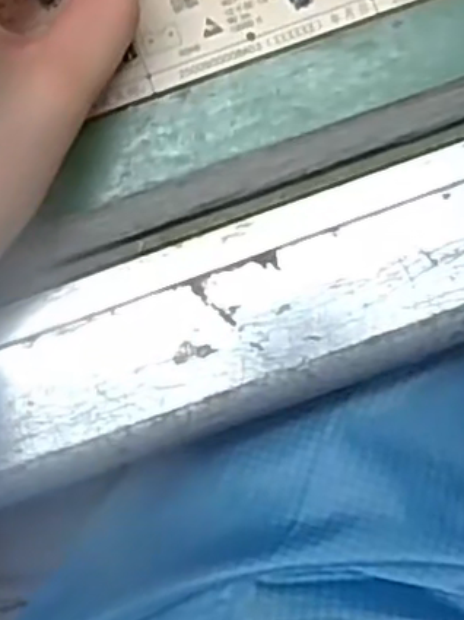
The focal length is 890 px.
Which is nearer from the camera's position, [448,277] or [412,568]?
[448,277]

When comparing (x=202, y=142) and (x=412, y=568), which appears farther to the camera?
(x=412, y=568)

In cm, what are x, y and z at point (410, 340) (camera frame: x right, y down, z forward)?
(4.5, 0.7, 23.2)

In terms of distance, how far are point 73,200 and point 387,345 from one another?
9.1 centimetres

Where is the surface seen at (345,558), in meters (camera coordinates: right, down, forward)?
(0.051, 0.110, 0.428)

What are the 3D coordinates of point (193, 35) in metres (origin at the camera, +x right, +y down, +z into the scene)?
(-0.011, -0.076, 0.237)

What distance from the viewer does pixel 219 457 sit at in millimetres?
463

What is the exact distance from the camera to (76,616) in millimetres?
436

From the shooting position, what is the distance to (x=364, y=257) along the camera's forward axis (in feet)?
0.76

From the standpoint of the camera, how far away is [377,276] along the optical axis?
0.757 ft

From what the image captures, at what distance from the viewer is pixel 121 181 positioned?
9.33 inches

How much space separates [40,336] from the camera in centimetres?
23.1

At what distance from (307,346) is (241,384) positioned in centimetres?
1.9

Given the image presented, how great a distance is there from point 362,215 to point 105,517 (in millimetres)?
284

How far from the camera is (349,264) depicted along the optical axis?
0.23 m

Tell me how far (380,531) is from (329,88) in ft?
0.85

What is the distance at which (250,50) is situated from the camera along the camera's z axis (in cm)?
23.8

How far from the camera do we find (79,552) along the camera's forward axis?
0.46m

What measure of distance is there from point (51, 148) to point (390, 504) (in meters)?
0.30

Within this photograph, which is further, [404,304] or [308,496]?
[308,496]

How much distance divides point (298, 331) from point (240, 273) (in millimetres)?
21
